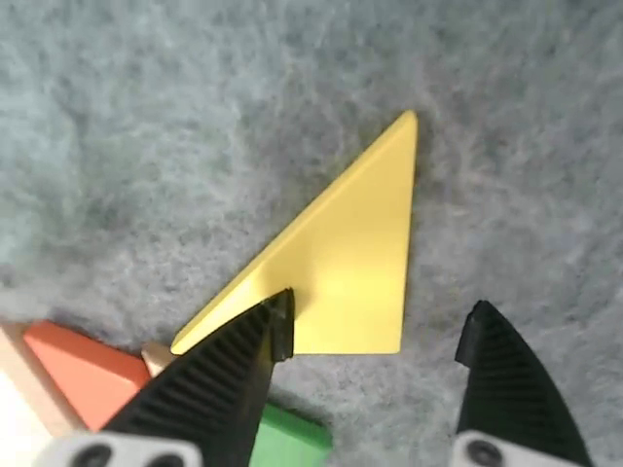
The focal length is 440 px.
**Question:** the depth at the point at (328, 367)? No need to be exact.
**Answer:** 0.14 metres.

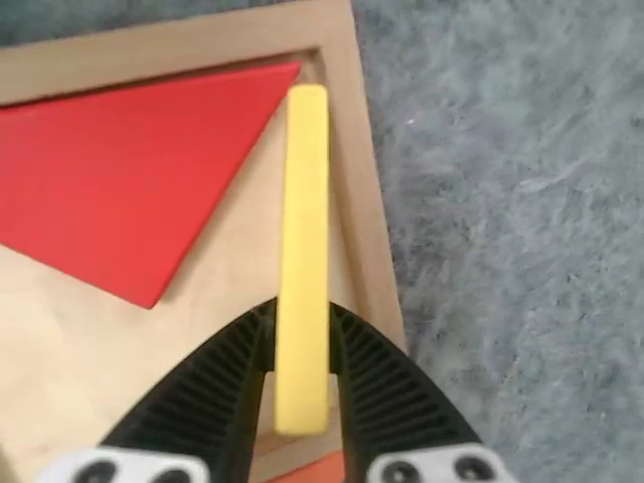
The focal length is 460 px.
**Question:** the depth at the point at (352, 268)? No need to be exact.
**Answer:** 0.13 metres.

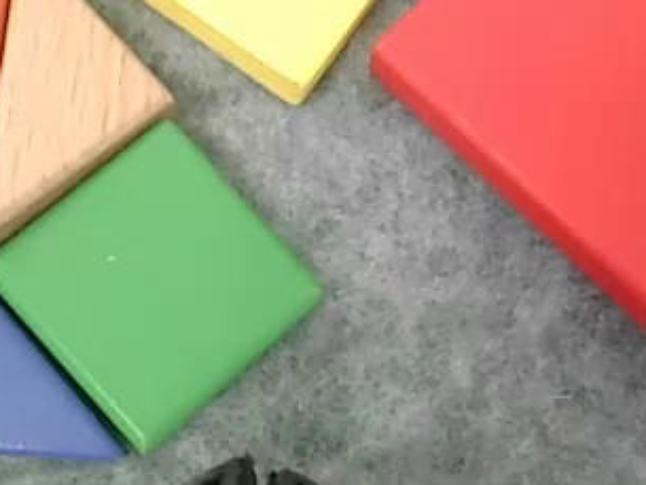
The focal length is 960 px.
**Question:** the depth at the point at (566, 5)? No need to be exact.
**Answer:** 0.16 metres.

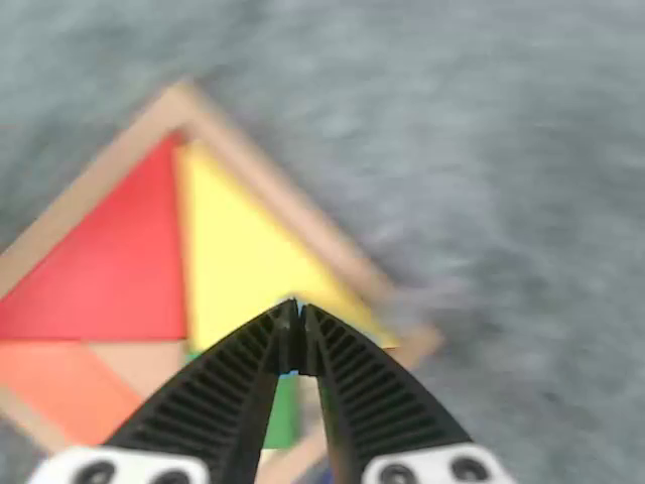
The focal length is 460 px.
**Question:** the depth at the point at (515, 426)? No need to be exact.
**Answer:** 0.18 metres.

